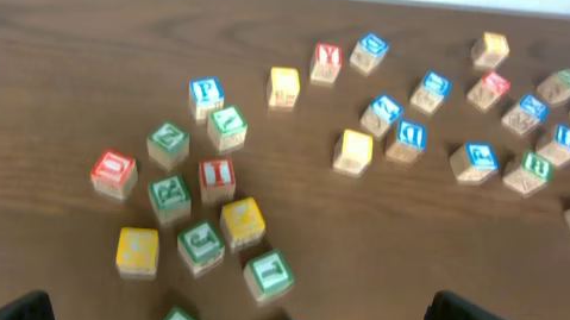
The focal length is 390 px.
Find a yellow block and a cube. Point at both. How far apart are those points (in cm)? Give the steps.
Yellow block: pixel (137, 242), depth ≈ 31.4 cm
Cube: pixel (113, 171), depth ≈ 34.2 cm
Offset in the image plane ≈ 6.4 cm
Depth offset = 34.2 - 31.4 = 2.8 cm
Total distance = √(offset in the image plane² + depth offset²) = √(6.4² + 2.8²) = 7.0 cm
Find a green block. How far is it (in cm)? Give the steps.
Position in the image: (169, 193)
Edges: (153, 199), (186, 188)
Apparent span = √((186 - 153)² + (199 - 188)²) = 35 px
True span ≈ 3.0 cm
Depth = focal length · true span / apparent span = 390 · 3.0 / 35 = 33.4 cm
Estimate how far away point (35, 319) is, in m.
0.088
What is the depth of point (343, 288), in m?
0.348
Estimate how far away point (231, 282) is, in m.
0.338
